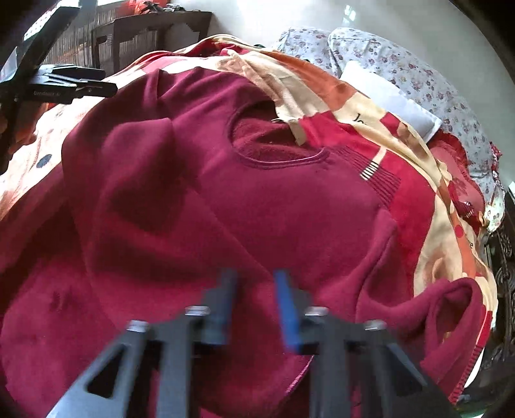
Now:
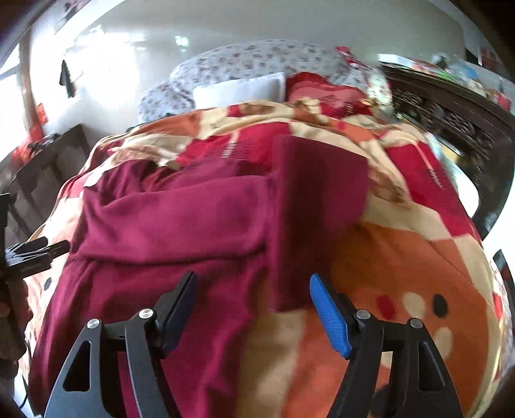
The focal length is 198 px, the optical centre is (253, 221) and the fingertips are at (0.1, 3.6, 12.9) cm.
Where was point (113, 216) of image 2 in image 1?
[161, 140]
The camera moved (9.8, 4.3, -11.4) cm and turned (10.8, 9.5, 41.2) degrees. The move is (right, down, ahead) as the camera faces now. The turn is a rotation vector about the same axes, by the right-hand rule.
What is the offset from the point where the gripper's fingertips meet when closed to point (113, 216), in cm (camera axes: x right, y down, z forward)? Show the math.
Same point in image 1: (161, 140)
Lens distortion: noticeable, but triangulation still works here
With the camera's turn undone = (161, 140) rotated by (-10.8, -9.5, -41.2) degrees = (101, 269)
Shift in y = 269 - 216 = 53 px
Pixels from centre = 269 - 221 = 48 px
Depth = (focal length * move down - pixels from centre * move ahead) / shift = (198 * 4.3 - 48 * (-11.4)) / 53 = (851.4 - (-547.2)) / 53 = 1398.6 / 53 = 26.4 cm
Right of the camera ≈ -23.0 cm
Down from the camera ≈ -0.8 cm
From the fingertips = (right, down, depth) - fingertips = (-23.0, -0.8, 26.4) - (0.1, 3.6, 12.9) = (-23.1, -4.4, 13.5) cm
Between the fingers? no
